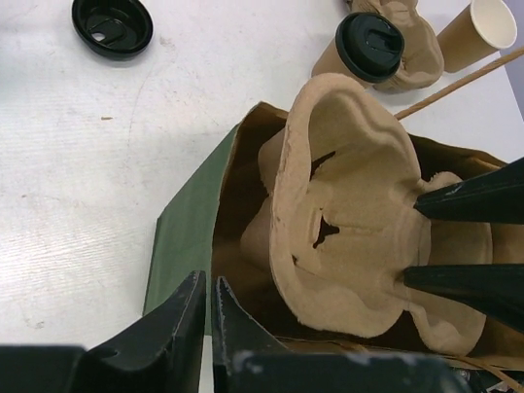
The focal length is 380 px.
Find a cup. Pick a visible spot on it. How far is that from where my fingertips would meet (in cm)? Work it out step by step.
Where the fingertips would meet: at (207, 282), depth ~ 14.9 cm
Cup: at (364, 53), depth ~ 43.1 cm
Ahead = object depth - fingertip depth = 43.1 - 14.9 = 28.2 cm
Right of the fingertips ~ 16.8 cm
Down from the fingertips ~ -22.7 cm
Straight-line distance = sqrt(ahead**2 + right**2 + down**2) = sqrt(28.2**2 + 16.8**2 + (-22.7)**2) = 39.9 cm
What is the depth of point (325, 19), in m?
0.562
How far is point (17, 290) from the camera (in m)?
0.370
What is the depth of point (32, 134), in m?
0.400
